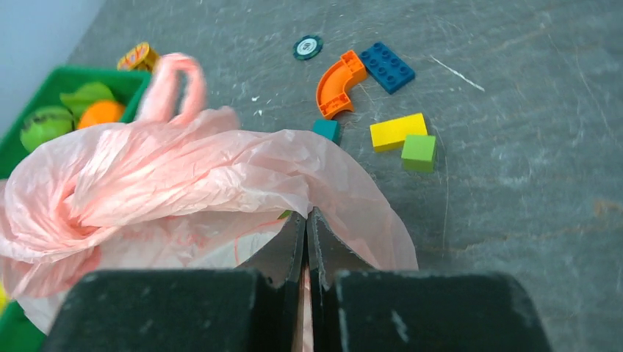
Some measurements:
Q: Right or left: which direction should I push the plastic bag near (156,192) to close its gap with the photo's centre line?
A: right
Q: If you widened the canvas to add room next to the blue brick near (390,71) on the side away from the orange-yellow fruit near (104,113), which edge would you extend, right or left?
A: right
Q: From the camera's view, is it untrue that the orange-yellow fruit near (104,113) is not to the right of the blue brick near (390,71)?
A: no
